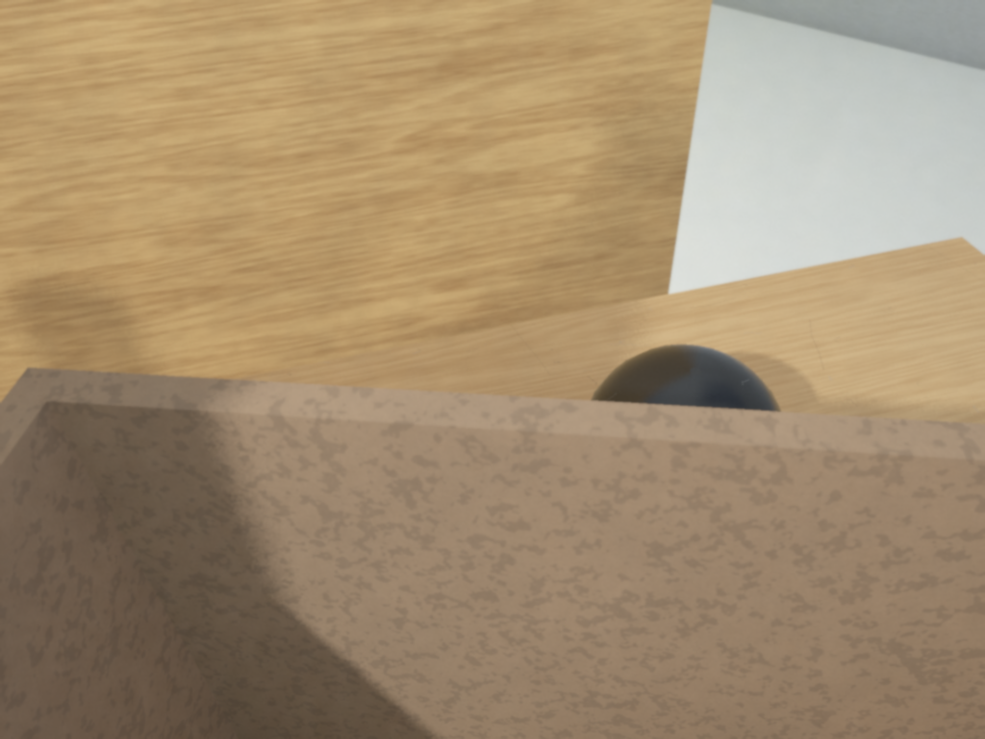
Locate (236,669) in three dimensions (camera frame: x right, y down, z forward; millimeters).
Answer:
(-53, 62, 171)

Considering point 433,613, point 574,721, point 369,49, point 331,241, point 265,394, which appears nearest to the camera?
point 265,394

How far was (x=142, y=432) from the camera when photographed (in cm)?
12.0

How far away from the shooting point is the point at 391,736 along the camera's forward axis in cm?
18.5

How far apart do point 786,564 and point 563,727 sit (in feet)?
0.237

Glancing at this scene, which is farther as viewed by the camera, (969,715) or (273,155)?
(273,155)

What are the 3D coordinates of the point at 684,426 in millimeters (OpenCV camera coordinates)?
(26, 8, 111)

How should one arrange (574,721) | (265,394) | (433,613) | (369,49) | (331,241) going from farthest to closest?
(331,241)
(369,49)
(574,721)
(433,613)
(265,394)

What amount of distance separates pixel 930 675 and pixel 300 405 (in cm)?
11.7

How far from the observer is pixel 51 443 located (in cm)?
11.9

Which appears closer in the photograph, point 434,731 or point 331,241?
point 434,731

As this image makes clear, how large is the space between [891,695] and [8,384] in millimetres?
605

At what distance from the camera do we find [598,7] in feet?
1.688

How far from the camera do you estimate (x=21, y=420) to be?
11.5 centimetres

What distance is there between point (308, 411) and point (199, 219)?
46.7cm

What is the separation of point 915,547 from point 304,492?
0.091 meters

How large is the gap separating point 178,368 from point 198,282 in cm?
8.0

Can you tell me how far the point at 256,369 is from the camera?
2.076 ft

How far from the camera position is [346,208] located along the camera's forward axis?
0.561m

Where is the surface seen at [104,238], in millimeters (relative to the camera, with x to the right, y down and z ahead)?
(-251, -85, 530)

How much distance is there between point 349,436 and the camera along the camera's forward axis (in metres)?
0.116

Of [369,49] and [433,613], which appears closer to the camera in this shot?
[433,613]

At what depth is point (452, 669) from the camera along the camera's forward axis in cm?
16.0
